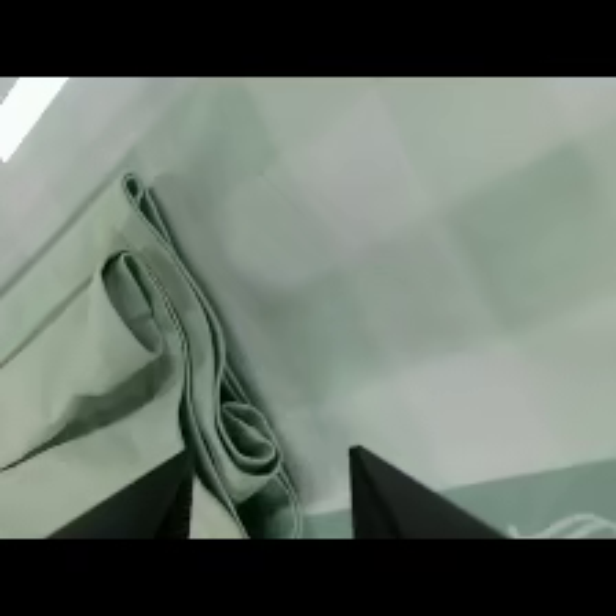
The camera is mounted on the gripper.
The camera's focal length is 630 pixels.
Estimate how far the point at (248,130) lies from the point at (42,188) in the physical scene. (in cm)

12.9

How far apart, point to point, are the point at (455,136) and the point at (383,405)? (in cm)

9.3

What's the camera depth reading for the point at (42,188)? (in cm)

30.2

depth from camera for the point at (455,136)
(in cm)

18.1

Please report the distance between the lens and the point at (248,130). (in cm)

22.1

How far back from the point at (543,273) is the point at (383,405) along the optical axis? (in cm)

4.5

